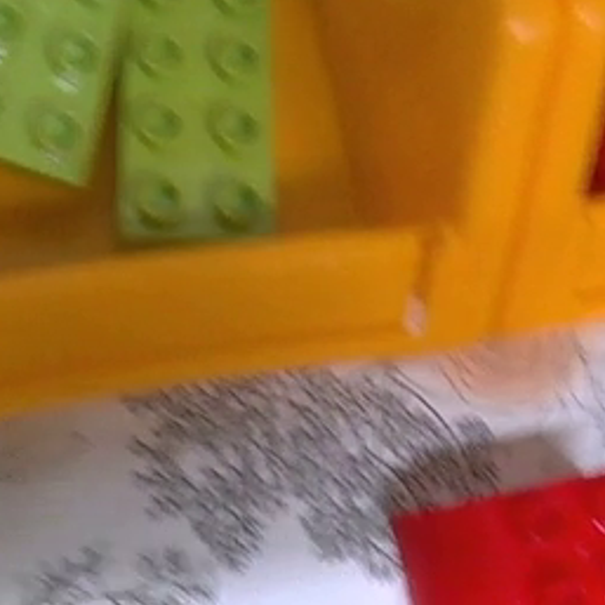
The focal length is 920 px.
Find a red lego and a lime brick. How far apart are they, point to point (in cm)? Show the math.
Red lego: at (554, 561), depth ≈ 18.4 cm
Lime brick: at (198, 76), depth ≈ 19.2 cm
Gap in the image plane ≈ 12.3 cm
Depth gap = 19.2 - 18.4 = 0.8 cm
Total distance = √(gap in the image plane² + depth gap²) = √(12.3² + 0.8²) = 12.3 cm
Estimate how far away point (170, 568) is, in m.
0.194
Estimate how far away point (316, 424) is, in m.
0.204
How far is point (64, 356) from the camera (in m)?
0.164
